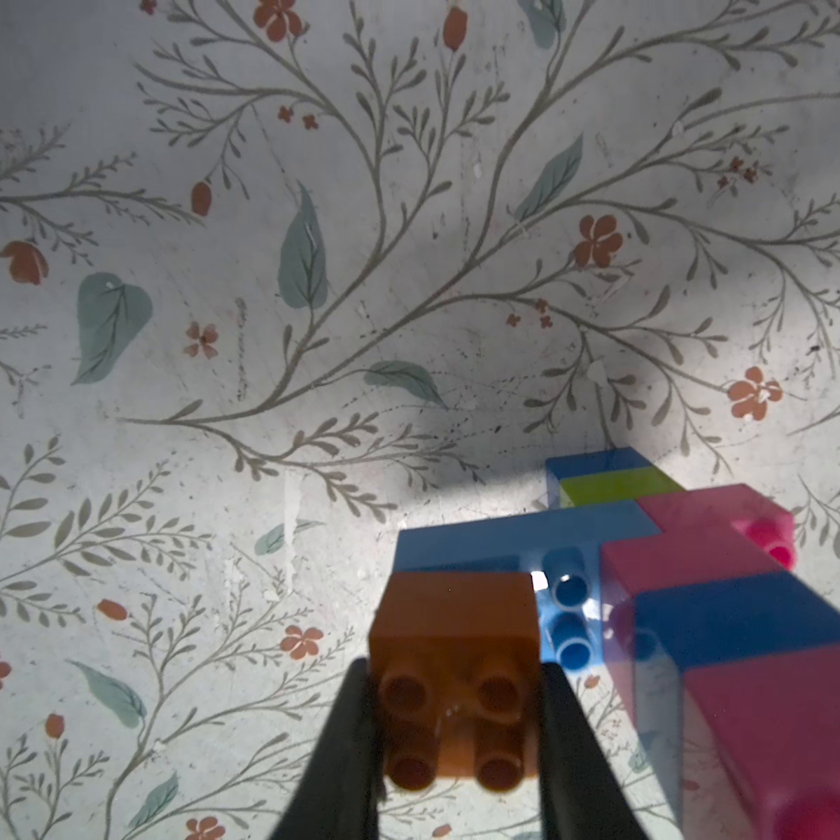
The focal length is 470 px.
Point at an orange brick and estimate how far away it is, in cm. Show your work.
Location: (455, 639)
Opposite edges: (374, 682), (539, 683)
Apparent span = sqrt((539 - 374)**2 + (683 - 682)**2) = 165 px
Actual span ~ 2.9 cm
Depth = focal length * actual span / apparent span = 470 * 2.9 / 165 = 8.3 cm
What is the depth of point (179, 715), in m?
0.170
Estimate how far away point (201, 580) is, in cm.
15.9
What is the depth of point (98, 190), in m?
0.131
